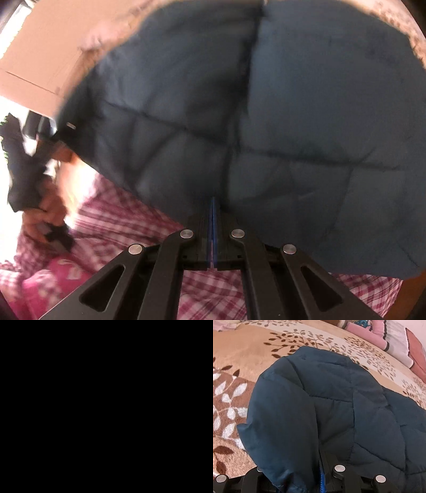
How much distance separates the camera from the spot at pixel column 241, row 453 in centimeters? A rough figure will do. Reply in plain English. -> The estimated depth of the spot at pixel column 241, row 453 from the camera is 16 centimetres.
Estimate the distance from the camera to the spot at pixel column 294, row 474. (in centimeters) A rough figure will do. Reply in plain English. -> The spot at pixel column 294, row 474 is at a depth of 7 centimetres.
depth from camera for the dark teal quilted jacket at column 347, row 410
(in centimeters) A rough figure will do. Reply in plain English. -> Along the camera's viewing axis, the dark teal quilted jacket at column 347, row 410 is 19 centimetres out.
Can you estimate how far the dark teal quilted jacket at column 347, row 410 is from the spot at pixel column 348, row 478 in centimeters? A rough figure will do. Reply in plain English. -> The distance separating the spot at pixel column 348, row 478 and the dark teal quilted jacket at column 347, row 410 is roughly 12 centimetres.
